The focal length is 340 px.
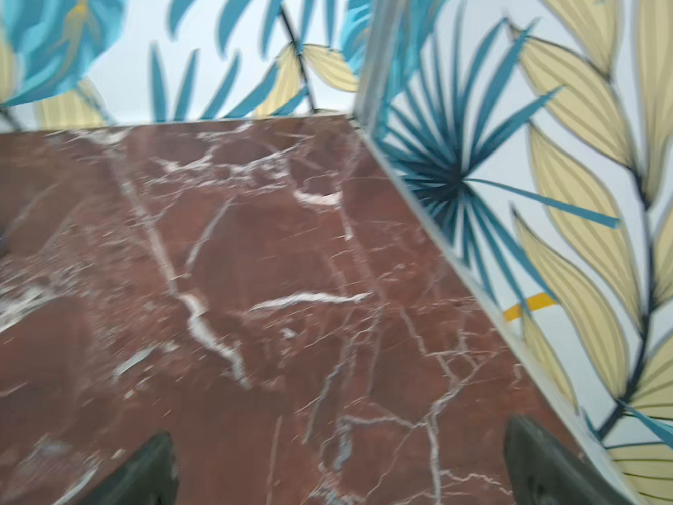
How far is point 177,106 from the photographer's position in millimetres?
531

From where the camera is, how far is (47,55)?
0.429 metres

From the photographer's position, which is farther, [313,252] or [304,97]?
[304,97]

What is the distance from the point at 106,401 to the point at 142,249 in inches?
5.86

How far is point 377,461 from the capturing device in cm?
28.5

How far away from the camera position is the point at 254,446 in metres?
0.277

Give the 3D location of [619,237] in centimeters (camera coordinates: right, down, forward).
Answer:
(26.5, -1.3, 31.3)

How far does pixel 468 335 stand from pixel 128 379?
0.330m

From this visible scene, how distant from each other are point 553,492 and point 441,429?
0.846ft

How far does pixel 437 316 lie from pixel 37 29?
57.4cm

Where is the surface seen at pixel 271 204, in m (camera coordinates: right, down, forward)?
(-0.084, -0.059, 0.447)

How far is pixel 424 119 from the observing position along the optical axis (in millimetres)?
525

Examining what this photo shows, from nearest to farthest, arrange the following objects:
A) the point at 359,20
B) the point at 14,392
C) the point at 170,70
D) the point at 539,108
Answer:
the point at 14,392 → the point at 539,108 → the point at 170,70 → the point at 359,20

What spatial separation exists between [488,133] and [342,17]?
30.3 cm

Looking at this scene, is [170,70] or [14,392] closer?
[14,392]

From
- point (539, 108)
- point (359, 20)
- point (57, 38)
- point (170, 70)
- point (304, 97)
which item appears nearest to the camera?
point (539, 108)

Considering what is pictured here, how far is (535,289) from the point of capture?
0.407 metres

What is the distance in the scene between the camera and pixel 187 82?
20.23 inches

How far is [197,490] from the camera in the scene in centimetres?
25.4

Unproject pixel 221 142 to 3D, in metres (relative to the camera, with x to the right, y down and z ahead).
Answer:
(-0.171, -0.155, 0.507)

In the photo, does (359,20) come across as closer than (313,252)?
No

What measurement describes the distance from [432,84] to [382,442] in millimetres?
445

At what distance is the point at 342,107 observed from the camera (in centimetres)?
64.5
